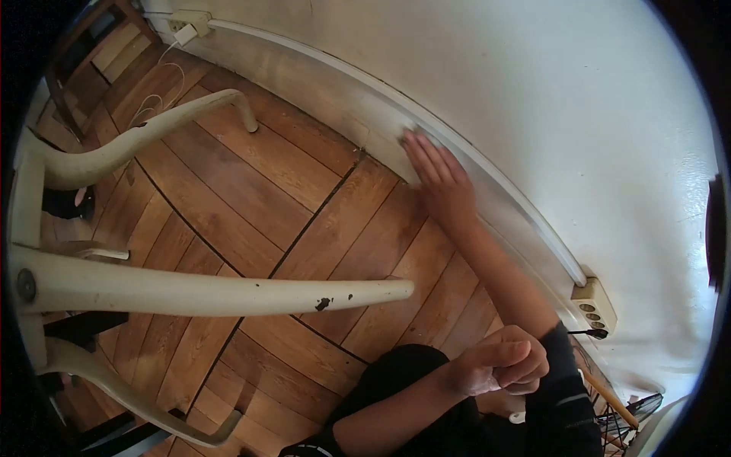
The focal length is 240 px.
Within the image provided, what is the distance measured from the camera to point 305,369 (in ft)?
1.15

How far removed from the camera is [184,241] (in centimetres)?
34.2

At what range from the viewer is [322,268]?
38.5cm

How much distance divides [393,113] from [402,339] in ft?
1.23

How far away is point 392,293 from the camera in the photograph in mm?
223

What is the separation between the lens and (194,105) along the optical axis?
17.6 cm

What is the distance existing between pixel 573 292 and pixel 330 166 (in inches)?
19.95

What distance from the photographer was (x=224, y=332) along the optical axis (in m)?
0.34

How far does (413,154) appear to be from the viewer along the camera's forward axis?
1.054ft

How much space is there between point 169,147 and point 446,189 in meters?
0.56

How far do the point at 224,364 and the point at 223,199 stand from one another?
1.007 ft

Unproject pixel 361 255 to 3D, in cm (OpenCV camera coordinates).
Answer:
(-0.7, 3.8, 40.0)

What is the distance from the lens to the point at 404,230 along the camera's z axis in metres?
0.42

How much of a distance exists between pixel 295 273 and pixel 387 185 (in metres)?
0.23

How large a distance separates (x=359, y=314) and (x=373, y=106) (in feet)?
1.09

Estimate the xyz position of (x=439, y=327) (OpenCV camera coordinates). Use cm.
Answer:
(13.8, 17.6, 39.6)

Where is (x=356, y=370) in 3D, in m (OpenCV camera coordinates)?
(-0.016, 0.243, 0.365)

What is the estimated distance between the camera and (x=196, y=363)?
0.31 metres
